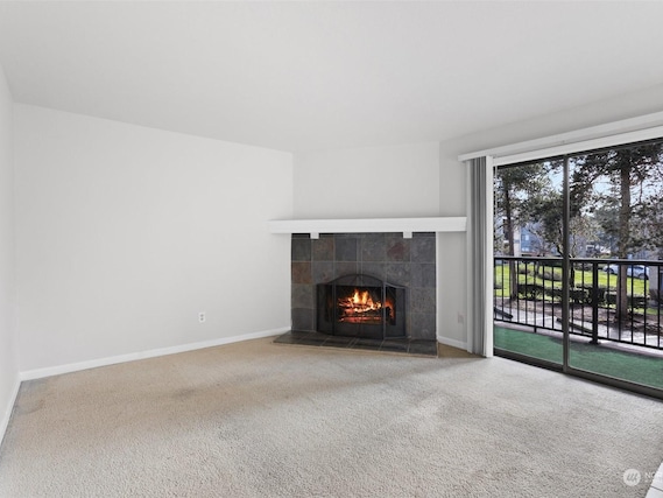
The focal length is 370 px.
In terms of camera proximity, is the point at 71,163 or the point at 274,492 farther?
the point at 71,163

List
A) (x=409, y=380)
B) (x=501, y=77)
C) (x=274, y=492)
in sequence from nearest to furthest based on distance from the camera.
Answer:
(x=274, y=492)
(x=501, y=77)
(x=409, y=380)

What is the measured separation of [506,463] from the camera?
1945 mm

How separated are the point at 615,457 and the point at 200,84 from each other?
3.51 meters

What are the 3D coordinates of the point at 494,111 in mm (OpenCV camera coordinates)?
(1432, -1206, 3217)

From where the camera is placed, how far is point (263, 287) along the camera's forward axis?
461 cm

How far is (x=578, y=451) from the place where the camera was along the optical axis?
2.05 metres

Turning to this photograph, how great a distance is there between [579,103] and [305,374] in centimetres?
323

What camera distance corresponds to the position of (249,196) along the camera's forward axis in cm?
447

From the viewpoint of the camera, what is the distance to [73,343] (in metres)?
3.38

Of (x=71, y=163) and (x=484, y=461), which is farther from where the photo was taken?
(x=71, y=163)

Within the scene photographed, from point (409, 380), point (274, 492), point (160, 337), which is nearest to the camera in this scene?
point (274, 492)

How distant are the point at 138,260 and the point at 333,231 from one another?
2101 mm

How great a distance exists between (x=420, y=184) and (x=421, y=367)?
81.1 inches

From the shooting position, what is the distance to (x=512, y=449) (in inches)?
81.5

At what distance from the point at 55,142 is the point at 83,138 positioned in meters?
0.22

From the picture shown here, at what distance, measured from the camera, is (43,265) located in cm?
323

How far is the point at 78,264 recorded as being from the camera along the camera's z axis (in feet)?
11.1

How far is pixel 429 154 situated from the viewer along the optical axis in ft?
13.9

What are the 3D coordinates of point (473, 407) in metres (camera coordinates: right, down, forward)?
(1.01, 1.12, 2.60)

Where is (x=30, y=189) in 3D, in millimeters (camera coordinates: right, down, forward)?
(-2545, -504, 3169)

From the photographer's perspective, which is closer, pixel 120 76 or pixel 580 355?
pixel 120 76

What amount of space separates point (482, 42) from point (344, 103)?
48.3 inches
